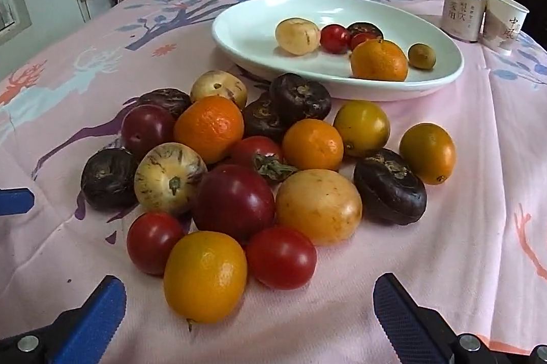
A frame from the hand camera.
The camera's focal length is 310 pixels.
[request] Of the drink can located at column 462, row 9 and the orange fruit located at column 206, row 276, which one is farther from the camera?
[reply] drink can
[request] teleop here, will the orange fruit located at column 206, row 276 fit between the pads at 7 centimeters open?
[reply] Yes.
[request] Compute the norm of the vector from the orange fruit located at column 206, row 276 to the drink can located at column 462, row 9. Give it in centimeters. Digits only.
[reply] 46.7
